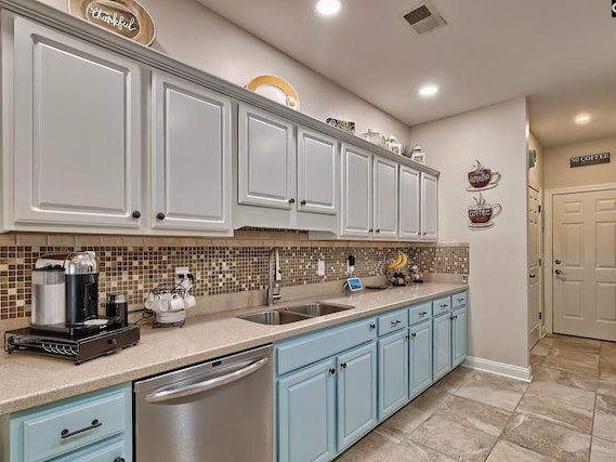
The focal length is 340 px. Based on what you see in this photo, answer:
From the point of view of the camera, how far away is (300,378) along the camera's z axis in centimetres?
180

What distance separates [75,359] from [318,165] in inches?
71.2

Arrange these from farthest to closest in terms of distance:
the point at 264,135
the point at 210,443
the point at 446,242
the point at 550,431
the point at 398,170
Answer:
the point at 446,242 > the point at 398,170 > the point at 550,431 > the point at 264,135 > the point at 210,443

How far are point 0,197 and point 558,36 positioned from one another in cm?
338

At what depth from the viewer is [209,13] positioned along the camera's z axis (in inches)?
85.4

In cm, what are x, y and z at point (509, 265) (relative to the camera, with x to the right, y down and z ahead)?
(204, 35, 356)

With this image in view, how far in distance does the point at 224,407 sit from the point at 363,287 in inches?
84.7

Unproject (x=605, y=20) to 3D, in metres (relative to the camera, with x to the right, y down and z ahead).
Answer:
(1.94, -1.38, 2.31)

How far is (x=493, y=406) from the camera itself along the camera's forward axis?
2.88 m

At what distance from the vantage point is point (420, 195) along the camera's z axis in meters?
3.72

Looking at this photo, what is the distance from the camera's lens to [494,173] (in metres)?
3.67

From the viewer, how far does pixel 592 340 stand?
489 centimetres

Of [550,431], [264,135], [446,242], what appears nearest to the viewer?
[264,135]

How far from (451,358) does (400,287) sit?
0.83 m

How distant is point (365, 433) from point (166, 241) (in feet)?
5.79

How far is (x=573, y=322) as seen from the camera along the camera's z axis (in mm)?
5057

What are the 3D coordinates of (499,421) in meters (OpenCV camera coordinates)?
(1.44, 1.43, 2.64)

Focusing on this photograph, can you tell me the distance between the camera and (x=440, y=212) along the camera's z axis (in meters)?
4.07

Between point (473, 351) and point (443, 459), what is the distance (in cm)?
187

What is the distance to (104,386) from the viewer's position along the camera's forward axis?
109 cm

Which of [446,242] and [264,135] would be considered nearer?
[264,135]

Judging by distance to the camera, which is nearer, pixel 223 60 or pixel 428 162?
pixel 223 60

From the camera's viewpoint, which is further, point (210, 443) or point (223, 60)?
point (223, 60)
